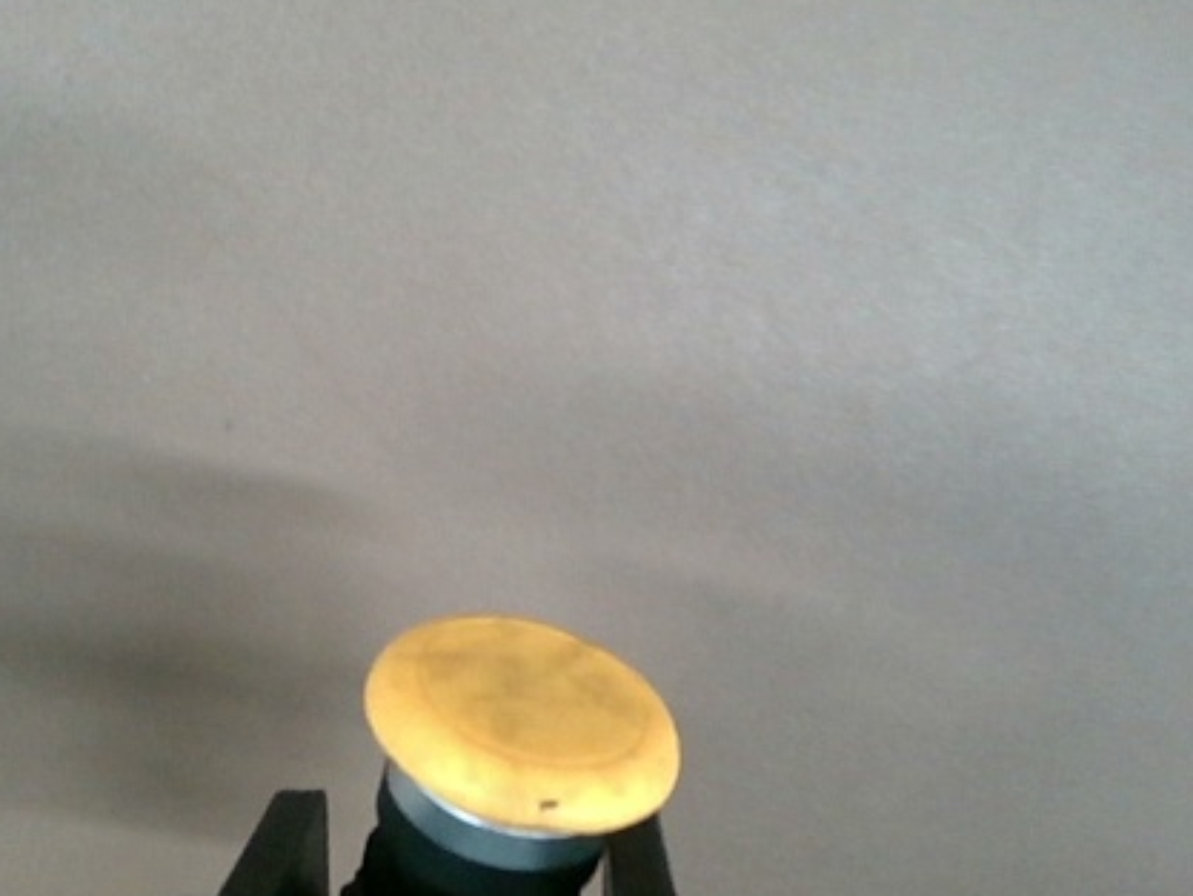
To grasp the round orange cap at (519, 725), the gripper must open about 3.7 centimetres.
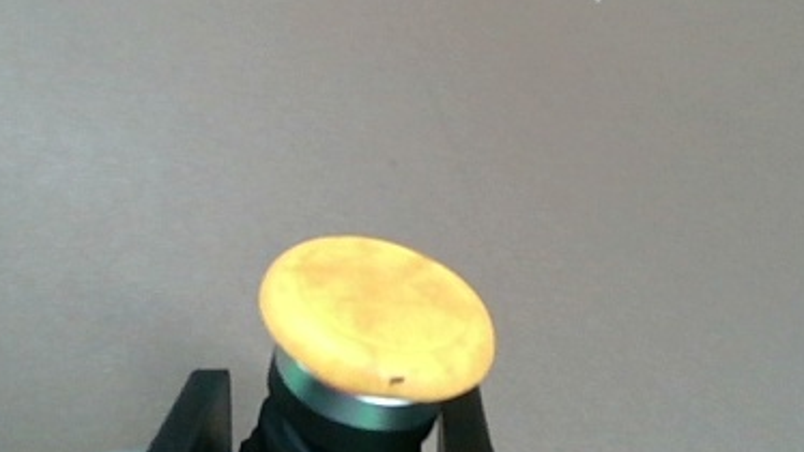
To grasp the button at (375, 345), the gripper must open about 3.7 centimetres.
